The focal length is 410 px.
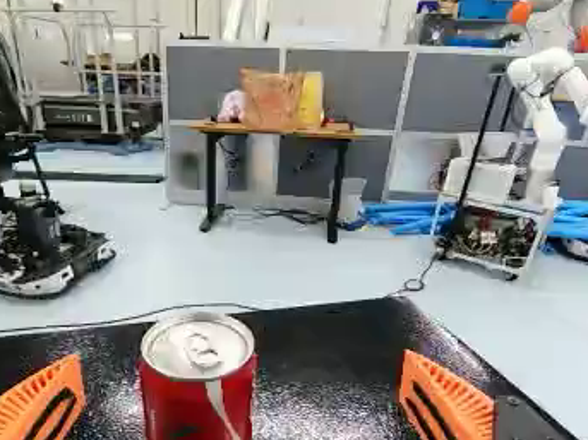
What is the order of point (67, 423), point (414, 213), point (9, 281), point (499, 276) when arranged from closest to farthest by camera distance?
1. point (67, 423)
2. point (9, 281)
3. point (499, 276)
4. point (414, 213)

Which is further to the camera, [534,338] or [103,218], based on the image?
[103,218]

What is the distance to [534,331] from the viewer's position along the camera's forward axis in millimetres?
2003

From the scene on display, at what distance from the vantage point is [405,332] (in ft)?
1.323

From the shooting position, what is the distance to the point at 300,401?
295mm

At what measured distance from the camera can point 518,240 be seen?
2.534 m

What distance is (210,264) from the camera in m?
2.341

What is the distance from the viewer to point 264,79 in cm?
231.1

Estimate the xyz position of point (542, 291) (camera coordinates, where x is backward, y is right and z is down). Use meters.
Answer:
(-2.417, 1.364, 0.412)

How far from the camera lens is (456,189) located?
2599mm

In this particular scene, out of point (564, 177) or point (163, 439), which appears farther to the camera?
point (564, 177)

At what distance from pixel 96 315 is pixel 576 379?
6.603 feet

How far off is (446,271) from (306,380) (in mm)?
2415

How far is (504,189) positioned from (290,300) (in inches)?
54.38

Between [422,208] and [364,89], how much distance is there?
0.948 m

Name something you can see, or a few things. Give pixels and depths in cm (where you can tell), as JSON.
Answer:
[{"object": "cable", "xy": [174, 310]}, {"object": "red drink can", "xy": [196, 432], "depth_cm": 17.2}]

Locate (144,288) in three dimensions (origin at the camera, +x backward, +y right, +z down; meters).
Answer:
(-2.007, -0.770, 0.352)

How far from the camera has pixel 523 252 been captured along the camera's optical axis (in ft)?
8.258
